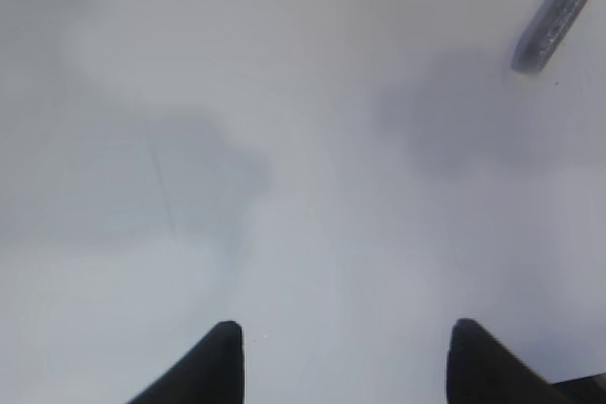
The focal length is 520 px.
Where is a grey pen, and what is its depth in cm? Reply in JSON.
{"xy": [551, 27], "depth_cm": 27.6}
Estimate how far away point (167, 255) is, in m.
0.265
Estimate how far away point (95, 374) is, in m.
0.263
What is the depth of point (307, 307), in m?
0.275
